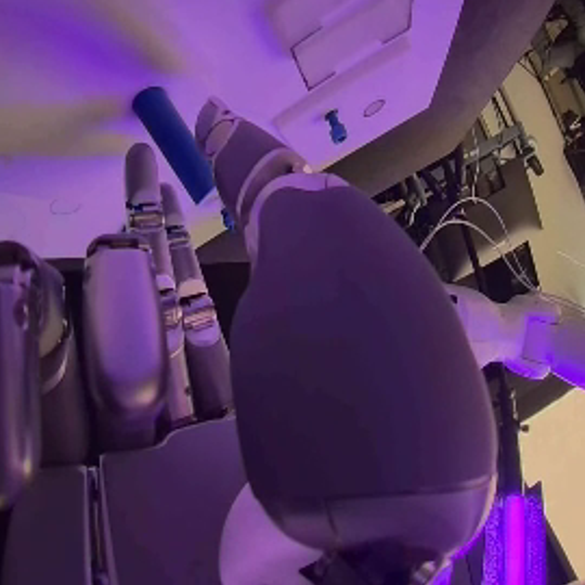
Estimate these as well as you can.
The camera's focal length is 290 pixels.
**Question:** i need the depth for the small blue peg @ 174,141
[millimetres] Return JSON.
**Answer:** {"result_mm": 113}

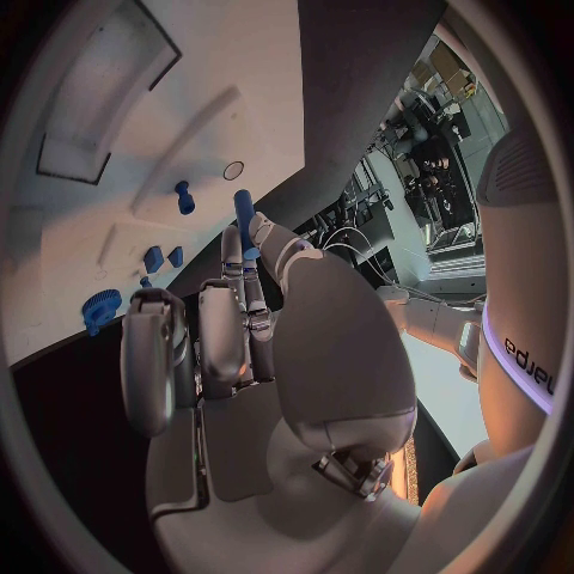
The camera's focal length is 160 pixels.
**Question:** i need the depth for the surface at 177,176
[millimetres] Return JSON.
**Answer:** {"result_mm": 97}

